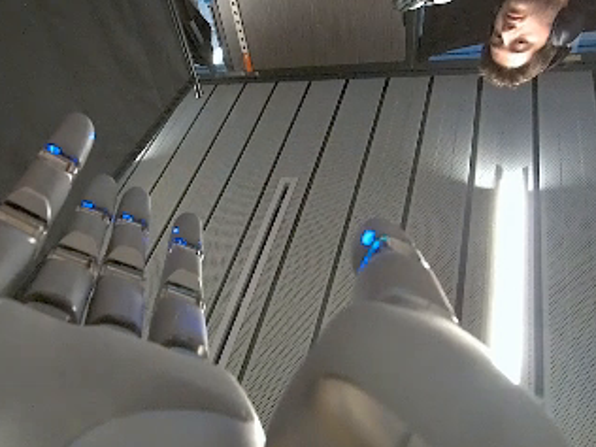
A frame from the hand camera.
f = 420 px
### What is the depth value of the point at (338, 215)? Use feet. Roughly is fine. Return JSON.
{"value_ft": 6}

### What is the depth value of the point at (206, 204)? Use feet. Roughly is fine. Return JSON.
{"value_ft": 6}

### What is the depth value of the point at (210, 108)? Use feet. Roughly is fine. Return JSON.
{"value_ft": 7}

### What is the depth value of the point at (214, 74)? Use feet. Roughly is fine. Return JSON.
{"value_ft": 7}

